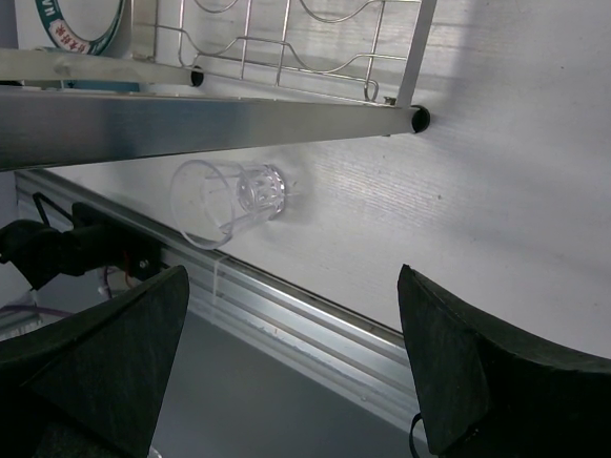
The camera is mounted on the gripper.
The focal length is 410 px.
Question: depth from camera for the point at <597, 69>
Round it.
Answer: 27 centimetres

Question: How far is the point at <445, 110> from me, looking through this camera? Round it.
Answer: 33 centimetres

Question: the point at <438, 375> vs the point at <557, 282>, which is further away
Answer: The point at <557, 282>

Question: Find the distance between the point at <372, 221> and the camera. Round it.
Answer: 39 centimetres

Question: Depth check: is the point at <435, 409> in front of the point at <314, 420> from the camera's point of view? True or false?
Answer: True

